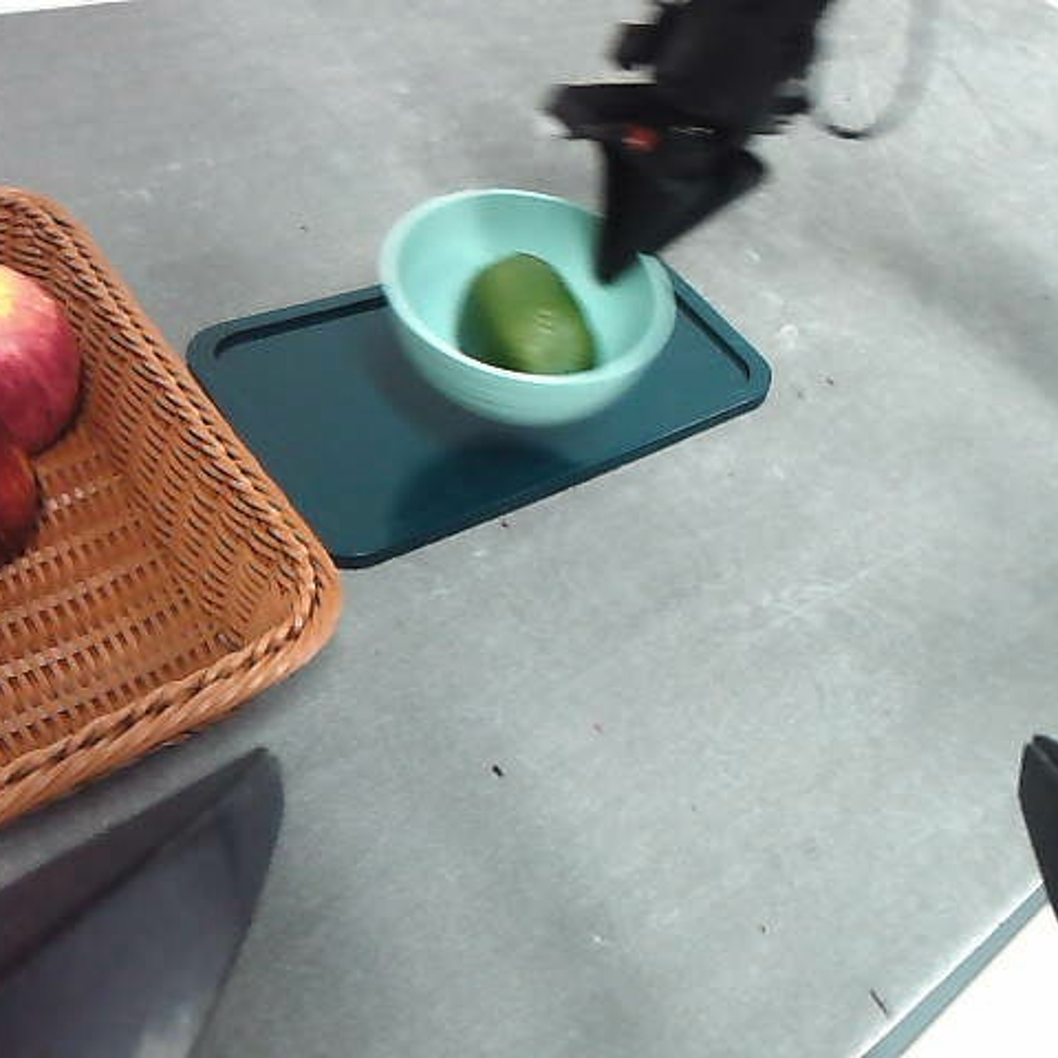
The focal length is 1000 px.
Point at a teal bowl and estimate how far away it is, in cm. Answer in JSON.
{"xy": [428, 243], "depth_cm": 46.1}
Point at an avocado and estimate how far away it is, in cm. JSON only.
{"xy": [525, 316], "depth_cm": 45.6}
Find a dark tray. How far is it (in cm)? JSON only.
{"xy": [309, 422], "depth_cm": 47.4}
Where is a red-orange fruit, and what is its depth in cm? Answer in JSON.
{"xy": [1, 349], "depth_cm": 37.9}
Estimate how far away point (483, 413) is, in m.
0.454
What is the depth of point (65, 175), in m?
0.564
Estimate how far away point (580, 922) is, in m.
0.350
